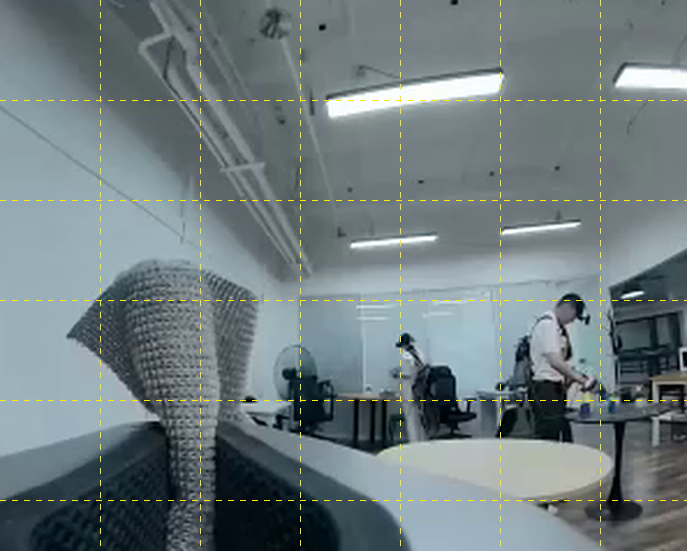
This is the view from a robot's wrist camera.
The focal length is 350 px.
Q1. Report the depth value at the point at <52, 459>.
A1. Along the camera's viewing axis, the point at <52, 459> is 6 cm out.

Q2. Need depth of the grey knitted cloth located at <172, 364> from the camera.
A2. The photo places the grey knitted cloth located at <172, 364> at a depth of 9 cm.

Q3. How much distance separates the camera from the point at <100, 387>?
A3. The estimated depth of the point at <100, 387> from the camera is 155 cm.

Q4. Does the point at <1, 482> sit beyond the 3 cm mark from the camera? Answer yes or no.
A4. yes

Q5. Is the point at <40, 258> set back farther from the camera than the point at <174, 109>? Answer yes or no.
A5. no

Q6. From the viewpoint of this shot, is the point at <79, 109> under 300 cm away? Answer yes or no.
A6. yes

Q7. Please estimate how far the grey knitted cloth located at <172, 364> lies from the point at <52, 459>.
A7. The distance separating the grey knitted cloth located at <172, 364> and the point at <52, 459> is roughly 4 cm.

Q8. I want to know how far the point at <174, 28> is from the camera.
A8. The depth of the point at <174, 28> is 158 cm.

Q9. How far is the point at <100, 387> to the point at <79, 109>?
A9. The estimated distance from the point at <79, 109> to the point at <100, 387> is 168 cm.

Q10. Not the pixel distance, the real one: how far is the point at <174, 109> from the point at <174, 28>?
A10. Measured in 3D, the distance from the point at <174, 109> to the point at <174, 28> is 136 cm.

